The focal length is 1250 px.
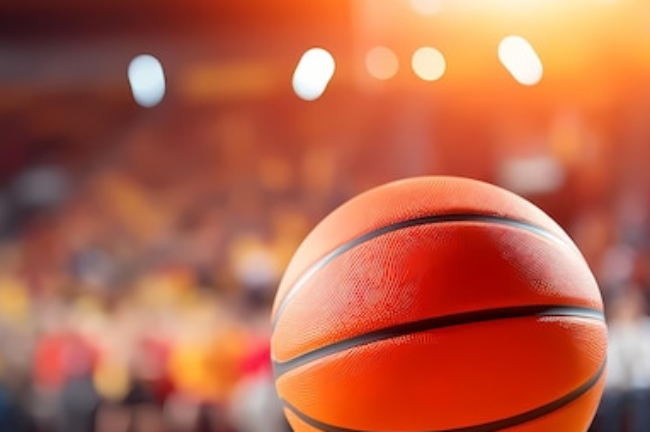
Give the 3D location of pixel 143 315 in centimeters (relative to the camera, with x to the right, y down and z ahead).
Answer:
(-124, 68, 851)

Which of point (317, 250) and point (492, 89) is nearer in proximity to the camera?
point (317, 250)

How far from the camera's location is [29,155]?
38.2 ft

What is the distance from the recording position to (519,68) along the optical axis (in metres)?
11.6

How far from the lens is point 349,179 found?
34.8 ft

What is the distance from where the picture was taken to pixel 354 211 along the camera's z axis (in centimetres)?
202

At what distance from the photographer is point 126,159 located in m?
11.4

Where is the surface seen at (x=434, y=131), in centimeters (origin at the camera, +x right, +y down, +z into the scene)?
(97, -75, 1116)

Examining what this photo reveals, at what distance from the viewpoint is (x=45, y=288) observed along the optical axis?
914cm

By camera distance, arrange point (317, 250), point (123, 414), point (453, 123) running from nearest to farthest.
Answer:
point (317, 250)
point (123, 414)
point (453, 123)

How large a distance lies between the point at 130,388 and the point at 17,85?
5880mm

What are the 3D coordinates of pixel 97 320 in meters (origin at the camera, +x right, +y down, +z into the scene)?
(-1.47, 0.68, 8.05)

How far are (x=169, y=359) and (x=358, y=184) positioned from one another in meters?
3.03

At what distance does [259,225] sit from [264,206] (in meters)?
0.38

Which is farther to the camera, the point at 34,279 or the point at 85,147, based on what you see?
the point at 85,147

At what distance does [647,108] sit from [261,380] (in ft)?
16.7

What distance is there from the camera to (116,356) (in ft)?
25.9

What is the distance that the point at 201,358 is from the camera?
7829 millimetres

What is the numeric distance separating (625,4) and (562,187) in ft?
6.38

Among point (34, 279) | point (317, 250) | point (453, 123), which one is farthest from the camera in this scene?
point (453, 123)

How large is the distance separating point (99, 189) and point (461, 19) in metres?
3.62

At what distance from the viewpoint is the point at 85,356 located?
7556mm

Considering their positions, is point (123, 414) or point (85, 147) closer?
point (123, 414)
